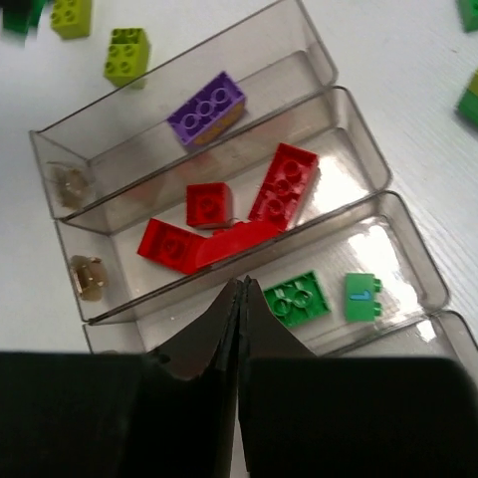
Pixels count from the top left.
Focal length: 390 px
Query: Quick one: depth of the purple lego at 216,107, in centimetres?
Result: 31.9 cm
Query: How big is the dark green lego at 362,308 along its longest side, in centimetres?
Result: 3.1 cm
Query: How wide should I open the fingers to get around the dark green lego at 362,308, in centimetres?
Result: 1.9 cm
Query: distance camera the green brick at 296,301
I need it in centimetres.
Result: 28.1 cm
